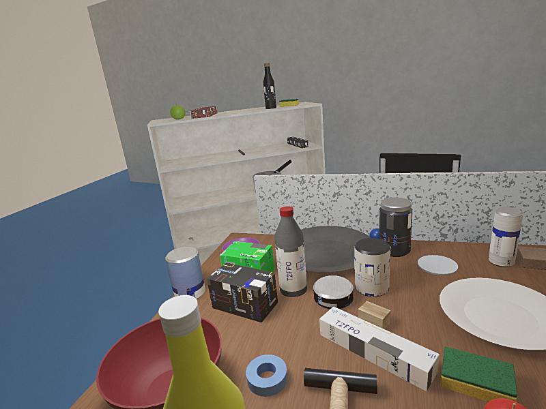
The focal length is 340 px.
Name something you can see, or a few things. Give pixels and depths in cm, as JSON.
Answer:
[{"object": "block", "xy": [375, 314], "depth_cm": 64.2}, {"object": "box", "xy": [243, 291], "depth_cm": 68.7}, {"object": "coaster", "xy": [437, 265], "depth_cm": 82.1}]

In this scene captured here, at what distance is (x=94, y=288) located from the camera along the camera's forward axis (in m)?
2.518

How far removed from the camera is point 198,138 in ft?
6.525

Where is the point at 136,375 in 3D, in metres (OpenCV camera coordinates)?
(-0.230, 0.290, 0.574)

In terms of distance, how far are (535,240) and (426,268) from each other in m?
0.617

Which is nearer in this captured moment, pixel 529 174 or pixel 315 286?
pixel 315 286

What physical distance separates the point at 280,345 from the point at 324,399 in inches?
5.31

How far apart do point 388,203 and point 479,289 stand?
27.3 cm

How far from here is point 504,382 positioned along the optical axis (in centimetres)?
48.3

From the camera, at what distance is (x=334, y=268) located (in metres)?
0.847

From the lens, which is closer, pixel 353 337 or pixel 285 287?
pixel 353 337

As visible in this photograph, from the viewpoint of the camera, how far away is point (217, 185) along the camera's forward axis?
6.909ft

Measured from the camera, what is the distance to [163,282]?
249.6 cm

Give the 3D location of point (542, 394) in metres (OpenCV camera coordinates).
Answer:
(0.389, 0.274, 0.490)

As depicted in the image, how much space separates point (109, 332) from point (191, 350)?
2.085m

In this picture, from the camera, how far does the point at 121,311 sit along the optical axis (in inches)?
87.21

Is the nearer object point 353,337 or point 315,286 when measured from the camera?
point 353,337

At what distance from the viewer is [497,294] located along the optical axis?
0.694 metres
